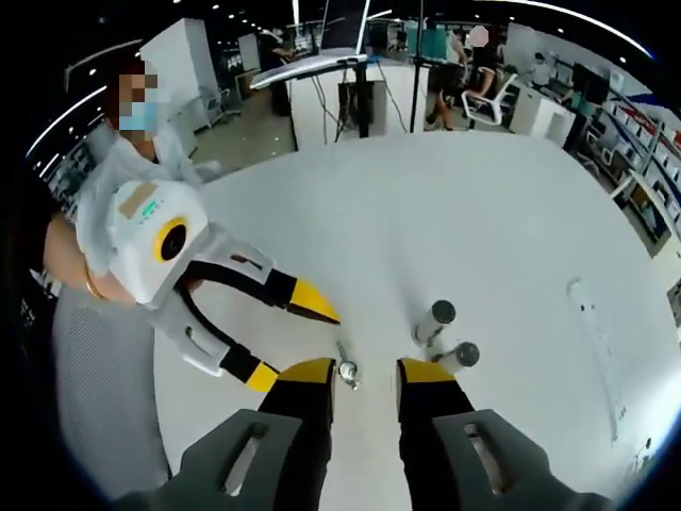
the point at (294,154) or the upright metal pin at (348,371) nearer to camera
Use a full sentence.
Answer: Comparing the point at (294,154) and the upright metal pin at (348,371), the smaller distance from the camera belongs to the upright metal pin at (348,371).
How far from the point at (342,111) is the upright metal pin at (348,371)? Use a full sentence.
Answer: The 3D distance between the upright metal pin at (348,371) and the point at (342,111) comes to 201.7 centimeters.
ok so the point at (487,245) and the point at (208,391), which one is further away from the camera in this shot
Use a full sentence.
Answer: Between the point at (487,245) and the point at (208,391), the greater distance from the camera belongs to the point at (487,245).
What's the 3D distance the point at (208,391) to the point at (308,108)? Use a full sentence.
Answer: The point at (308,108) lies at a distance from the point at (208,391) of about 189.8 centimeters.
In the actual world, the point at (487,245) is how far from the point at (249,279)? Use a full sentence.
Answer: The direct distance between the point at (487,245) and the point at (249,279) works out to 27.6 centimeters.
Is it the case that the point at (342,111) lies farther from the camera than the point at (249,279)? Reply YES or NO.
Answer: YES
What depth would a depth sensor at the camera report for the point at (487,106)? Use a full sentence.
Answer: The camera is separated from the point at (487,106) by 143.1 centimeters.
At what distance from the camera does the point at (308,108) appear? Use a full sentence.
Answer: The range from the camera to the point at (308,108) is 148.5 centimeters.
